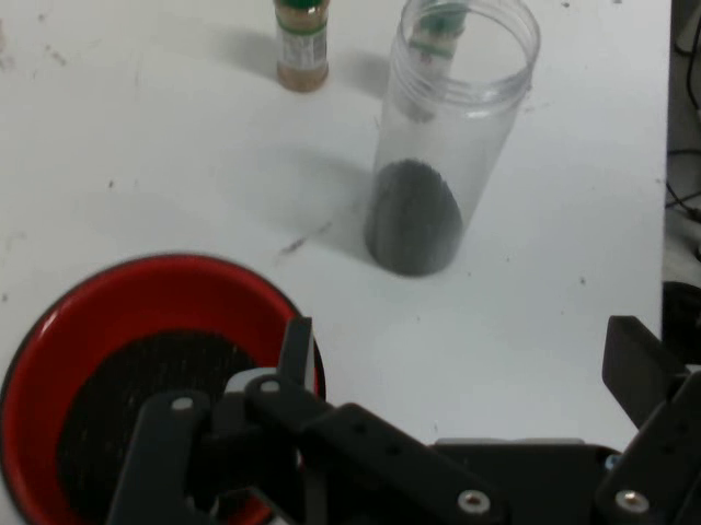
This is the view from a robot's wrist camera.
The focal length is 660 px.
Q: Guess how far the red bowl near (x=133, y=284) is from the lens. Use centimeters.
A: Estimated at 35.8 centimeters.
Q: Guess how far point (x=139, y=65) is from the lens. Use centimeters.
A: Estimated at 49.0 centimeters.
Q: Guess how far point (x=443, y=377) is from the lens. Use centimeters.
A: Estimated at 39.7 centimeters.
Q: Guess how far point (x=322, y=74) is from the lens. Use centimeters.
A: Estimated at 48.5 centimeters.
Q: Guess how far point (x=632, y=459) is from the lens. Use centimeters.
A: Estimated at 10.6 centimeters.
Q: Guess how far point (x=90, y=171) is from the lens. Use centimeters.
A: Estimated at 44.8 centimeters.
